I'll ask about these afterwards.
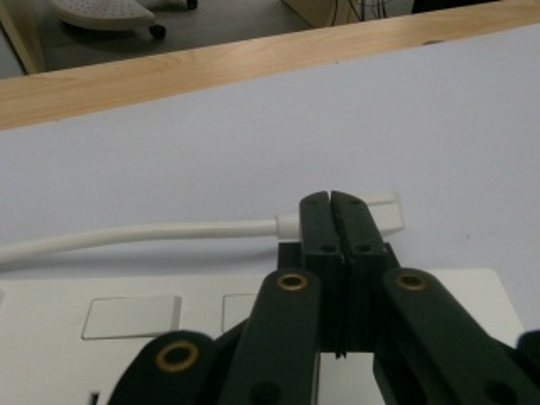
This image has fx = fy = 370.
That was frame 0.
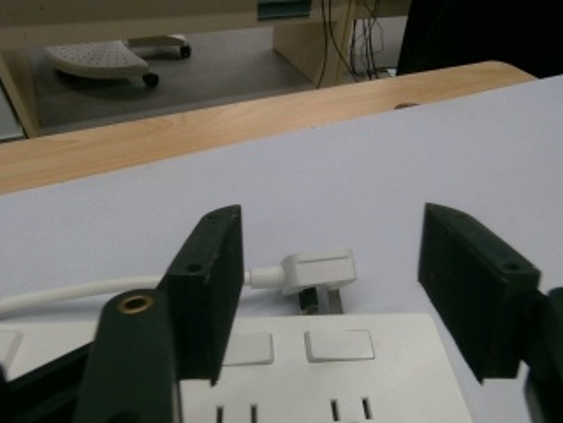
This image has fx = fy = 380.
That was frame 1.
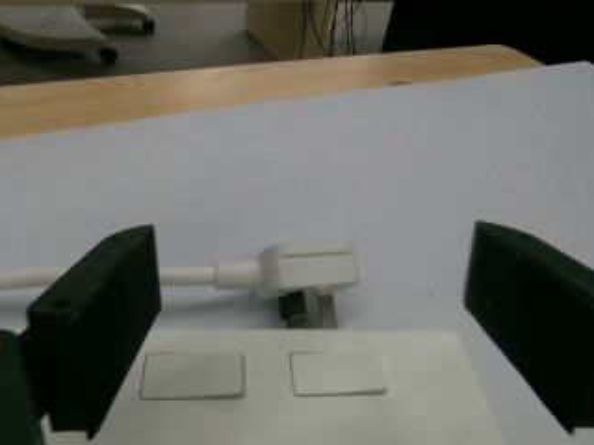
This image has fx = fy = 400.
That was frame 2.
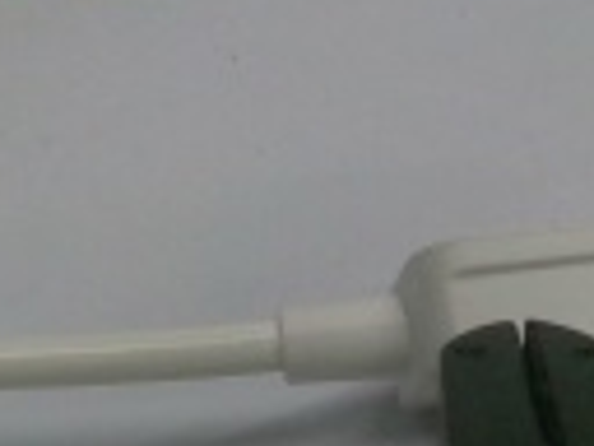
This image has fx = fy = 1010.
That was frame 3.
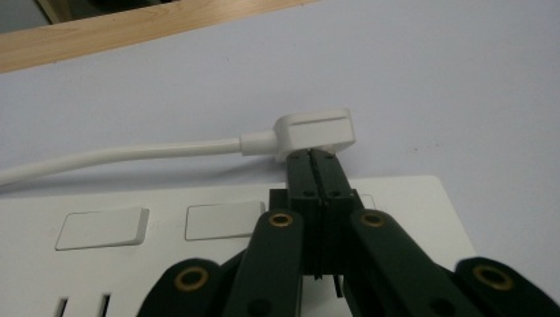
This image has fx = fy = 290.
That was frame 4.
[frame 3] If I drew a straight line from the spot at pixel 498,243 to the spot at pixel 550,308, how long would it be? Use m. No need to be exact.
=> The distance of the spot at pixel 498,243 from the spot at pixel 550,308 is about 0.01 metres.
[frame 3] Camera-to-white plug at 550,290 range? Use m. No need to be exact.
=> The camera's distance to the white plug at 550,290 comes out to 0.13 metres.
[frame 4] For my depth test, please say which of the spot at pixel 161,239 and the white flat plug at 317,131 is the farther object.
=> For the spot at pixel 161,239 versus the white flat plug at 317,131, the deeper object is the white flat plug at 317,131.
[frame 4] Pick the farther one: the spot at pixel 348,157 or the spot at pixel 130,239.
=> Depth comparison of the spot at pixel 348,157 and the spot at pixel 130,239: the farther is the spot at pixel 348,157.
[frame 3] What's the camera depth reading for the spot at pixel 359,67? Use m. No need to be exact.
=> Relative to the camera, the spot at pixel 359,67 sits at a depth of 0.22 metres.
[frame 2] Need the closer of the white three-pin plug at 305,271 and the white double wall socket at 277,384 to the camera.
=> For the white three-pin plug at 305,271 versus the white double wall socket at 277,384, closer to the camera is the white double wall socket.
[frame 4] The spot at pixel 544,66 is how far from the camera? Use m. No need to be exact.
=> Seen from the camera, the spot at pixel 544,66 lies at a depth of 0.22 metres.
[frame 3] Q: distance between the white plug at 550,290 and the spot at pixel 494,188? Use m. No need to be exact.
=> The actual distance between the white plug at 550,290 and the spot at pixel 494,188 is close to 0.07 metres.
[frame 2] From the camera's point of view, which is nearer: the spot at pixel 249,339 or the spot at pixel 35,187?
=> Between the spot at pixel 249,339 and the spot at pixel 35,187, the one more in the foreground is the spot at pixel 249,339.
